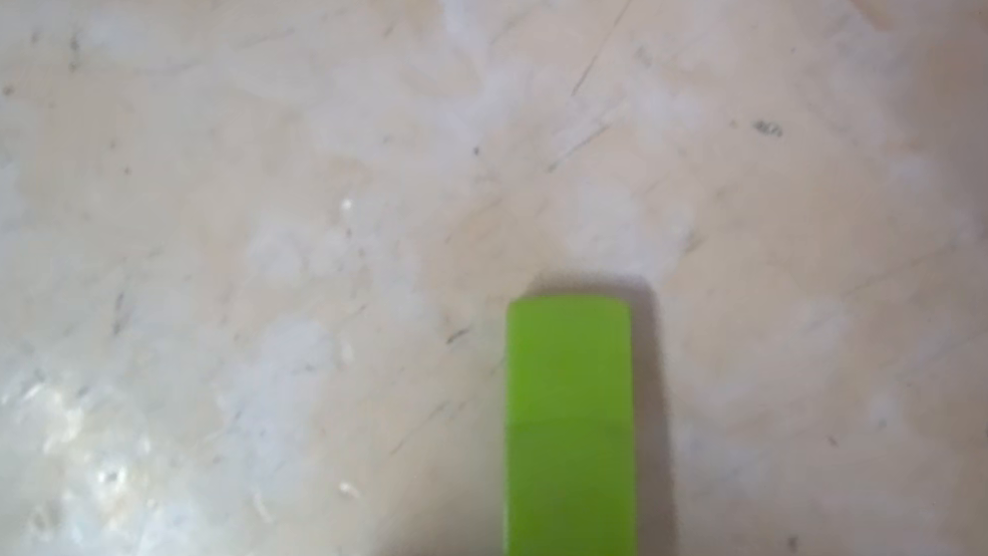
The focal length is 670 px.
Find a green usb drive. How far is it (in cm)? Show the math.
Position in the image: (570, 358)
Edges: (506, 525), (635, 525)
Apparent size = 635 - 506 = 129 px
Actual size ≈ 1.8 cm
Depth = focal length × actual size / apparent size = 670 × 1.8 / 129 = 9.3 cm
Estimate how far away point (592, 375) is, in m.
0.09
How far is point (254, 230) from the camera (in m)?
0.10
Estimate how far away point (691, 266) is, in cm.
10.3
